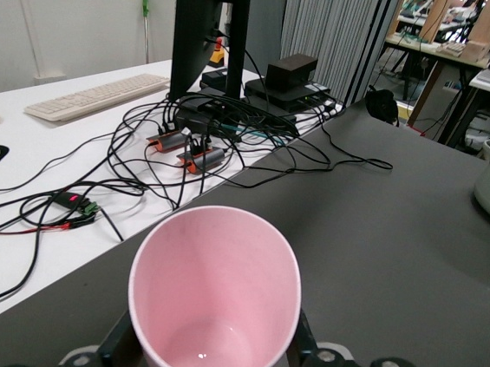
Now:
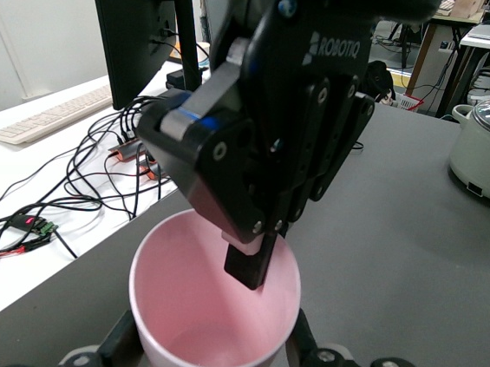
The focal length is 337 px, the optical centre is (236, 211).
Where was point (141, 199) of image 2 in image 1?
[184, 191]
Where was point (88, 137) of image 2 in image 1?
[124, 124]
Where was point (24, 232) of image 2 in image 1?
[67, 209]
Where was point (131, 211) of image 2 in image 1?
[175, 201]
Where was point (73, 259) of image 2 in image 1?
[118, 242]
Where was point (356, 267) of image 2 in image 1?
[395, 279]
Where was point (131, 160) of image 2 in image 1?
[170, 151]
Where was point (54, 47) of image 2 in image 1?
[74, 31]
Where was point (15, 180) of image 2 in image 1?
[53, 157]
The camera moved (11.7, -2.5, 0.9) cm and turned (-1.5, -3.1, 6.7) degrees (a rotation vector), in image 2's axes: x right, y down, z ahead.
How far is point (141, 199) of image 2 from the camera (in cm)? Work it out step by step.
Match in image 1: (184, 191)
Lens distortion: small
With the camera's turn undone = (184, 191) rotated by (1.5, 3.1, -6.7) degrees = (200, 187)
Shift in x = 200 - 141 = 59 px
Pixels from centre = 200 - 236 = -36 px
Depth = (focal length * move right - pixels from centre * move ahead) / shift = (337 * 11.7 - (-36) * 0.9) / 59 = (3942.9 - (-32.4)) / 59 = 3975.3 / 59 = 67.4 cm
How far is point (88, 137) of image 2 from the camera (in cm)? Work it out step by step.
Match in image 1: (124, 124)
Lens distortion: small
With the camera's turn undone = (124, 124) rotated by (1.5, 3.1, -6.7) degrees = (133, 129)
Shift in x = 133 - 88 = 45 px
Pixels from centre = 133 - 236 = -103 px
Depth = (focal length * move right - pixels from centre * move ahead) / shift = (337 * 11.7 - (-103) * 0.9) / 45 = (3942.9 - (-92.7)) / 45 = 4035.6 / 45 = 89.7 cm
